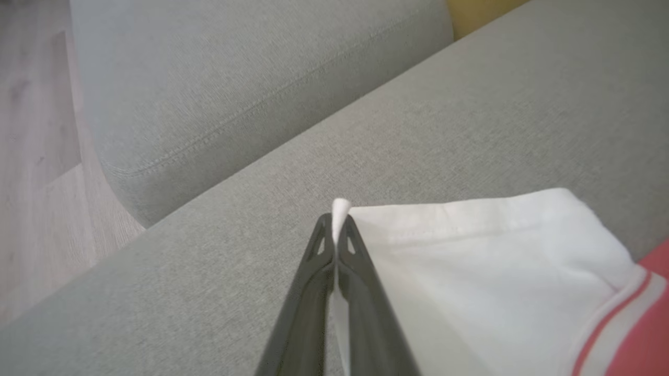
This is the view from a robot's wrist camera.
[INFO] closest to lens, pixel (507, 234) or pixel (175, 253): Pixel (507, 234).
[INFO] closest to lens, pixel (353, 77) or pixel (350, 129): Pixel (350, 129).
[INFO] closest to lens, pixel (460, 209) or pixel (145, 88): Pixel (460, 209).
